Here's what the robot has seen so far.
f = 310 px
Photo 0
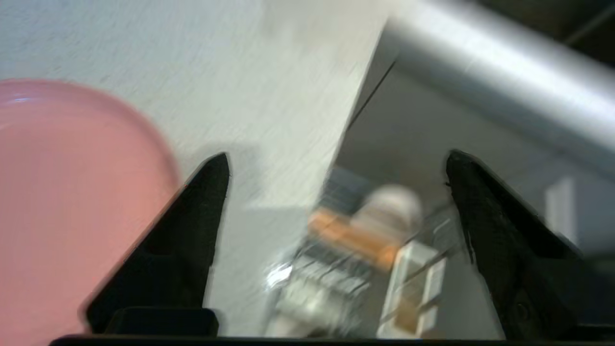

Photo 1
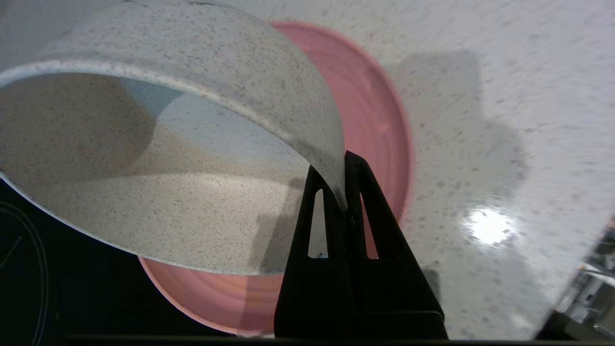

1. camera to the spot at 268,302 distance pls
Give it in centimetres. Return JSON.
{"answer_cm": 20.1}
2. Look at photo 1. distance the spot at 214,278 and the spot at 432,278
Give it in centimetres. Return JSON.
{"answer_cm": 14.4}
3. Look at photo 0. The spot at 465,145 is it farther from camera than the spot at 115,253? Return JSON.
{"answer": true}
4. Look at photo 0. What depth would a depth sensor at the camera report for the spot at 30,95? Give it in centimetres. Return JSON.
{"answer_cm": 25.2}
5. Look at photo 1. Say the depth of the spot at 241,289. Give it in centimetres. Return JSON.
{"answer_cm": 21.1}
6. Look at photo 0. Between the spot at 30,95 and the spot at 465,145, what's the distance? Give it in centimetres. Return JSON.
{"answer_cm": 59.6}
